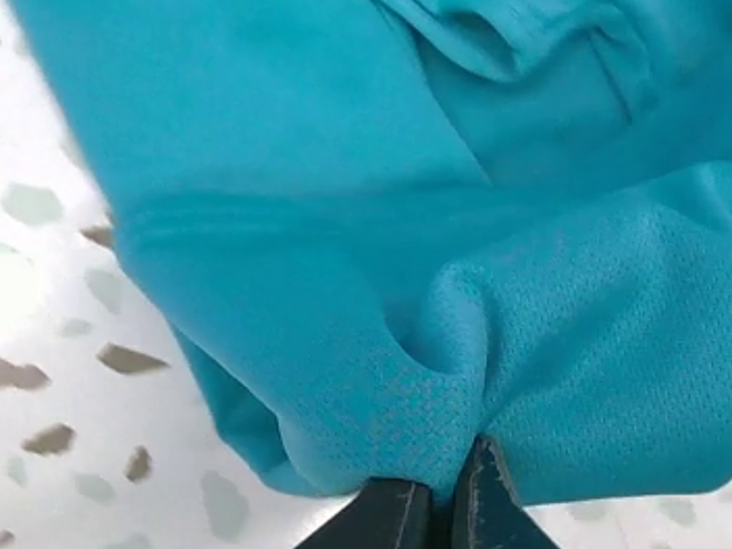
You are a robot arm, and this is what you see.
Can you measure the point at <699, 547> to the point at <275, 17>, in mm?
227 millimetres

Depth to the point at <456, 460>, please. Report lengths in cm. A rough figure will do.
12 centimetres

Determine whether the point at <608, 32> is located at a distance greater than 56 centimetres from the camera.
No

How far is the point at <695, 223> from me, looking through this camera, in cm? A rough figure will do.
15 centimetres

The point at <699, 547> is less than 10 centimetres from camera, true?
No

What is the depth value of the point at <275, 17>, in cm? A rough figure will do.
25 centimetres

